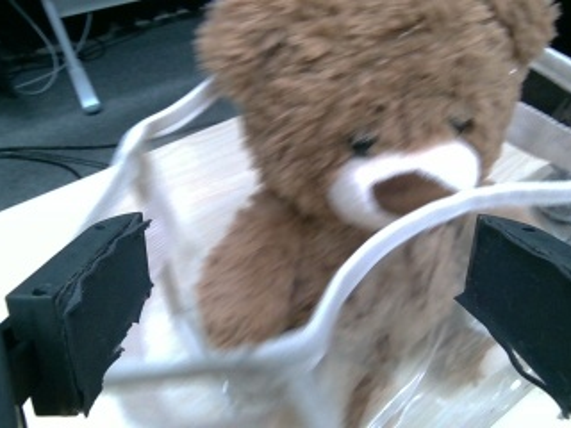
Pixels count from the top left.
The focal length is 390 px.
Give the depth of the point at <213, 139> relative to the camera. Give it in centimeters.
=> 48.1 centimeters
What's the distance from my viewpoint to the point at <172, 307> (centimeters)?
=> 33.0 centimeters
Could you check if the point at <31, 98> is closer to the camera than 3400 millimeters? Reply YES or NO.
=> YES
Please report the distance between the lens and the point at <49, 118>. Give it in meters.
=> 1.580 meters
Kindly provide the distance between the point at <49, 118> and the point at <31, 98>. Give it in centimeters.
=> 20.7 centimeters
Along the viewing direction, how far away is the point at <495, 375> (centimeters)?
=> 29.6 centimeters
